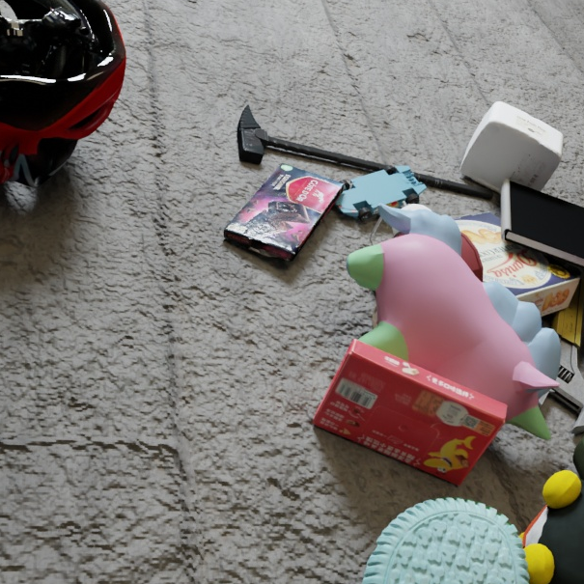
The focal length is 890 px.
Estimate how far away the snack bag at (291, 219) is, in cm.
89.9
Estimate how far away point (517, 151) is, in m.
1.097
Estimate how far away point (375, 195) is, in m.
0.970
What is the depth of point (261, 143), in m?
1.042
